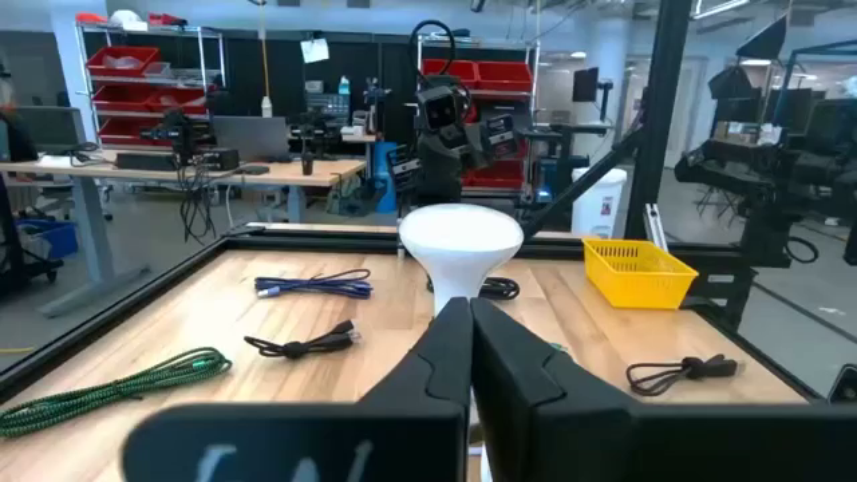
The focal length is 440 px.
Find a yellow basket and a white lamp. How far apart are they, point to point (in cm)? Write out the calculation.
Yellow basket: pixel (640, 279), depth ≈ 56.5 cm
White lamp: pixel (462, 238), depth ≈ 30.7 cm
Difference across the image ≈ 25.6 cm
Depth difference = 56.5 - 30.7 = 25.8 cm
Distance = √(difference across the image² + depth difference²) = √(25.6² + 25.8²) = 36.3 cm
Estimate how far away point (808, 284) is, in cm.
299.6
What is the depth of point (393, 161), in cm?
59.5
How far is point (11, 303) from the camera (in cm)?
239.8
